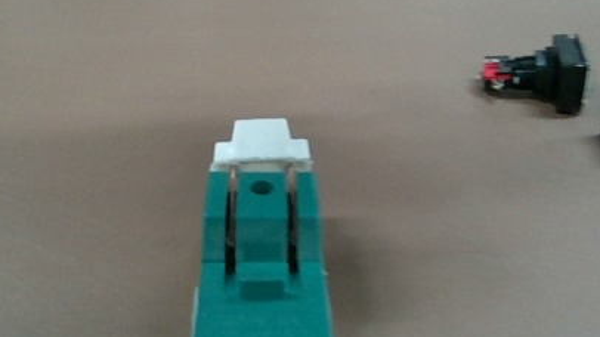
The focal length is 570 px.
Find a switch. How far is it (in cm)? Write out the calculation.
Location: (259, 328)
Edges: (194, 311), (330, 311)
Span in the image = 330 - 194 = 136 px
True span: about 4.4 cm
Depth = focal length * true span / span in the image = 570 * 4.4 / 136 = 18.4 cm
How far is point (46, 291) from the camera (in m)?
0.23
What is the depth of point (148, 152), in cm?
31.3
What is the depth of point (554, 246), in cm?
25.7
